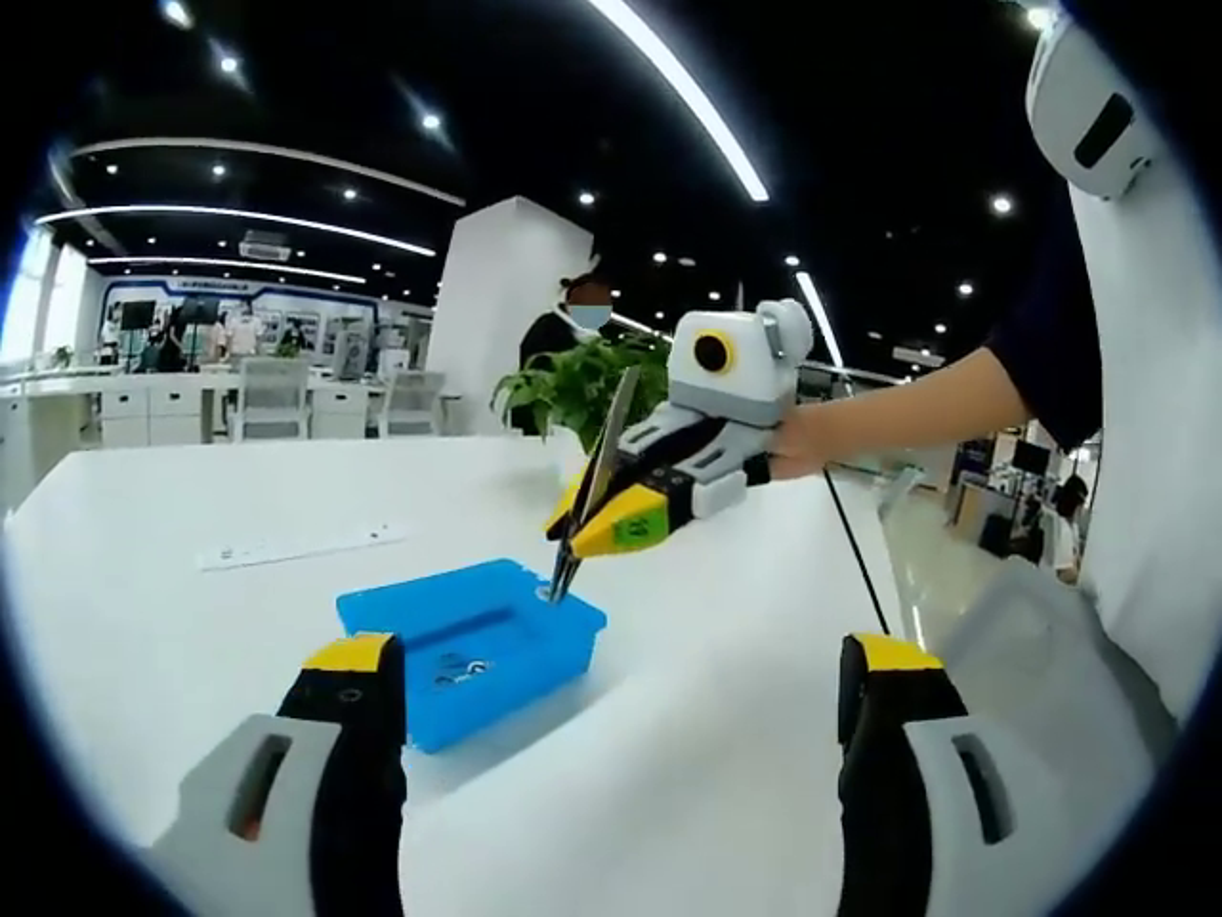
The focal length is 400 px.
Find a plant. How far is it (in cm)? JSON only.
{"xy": [566, 390], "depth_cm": 73.0}
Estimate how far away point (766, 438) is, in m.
0.225
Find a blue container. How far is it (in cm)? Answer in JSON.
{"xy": [489, 648], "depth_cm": 28.5}
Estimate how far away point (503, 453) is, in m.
1.078
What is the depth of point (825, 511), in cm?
100.5
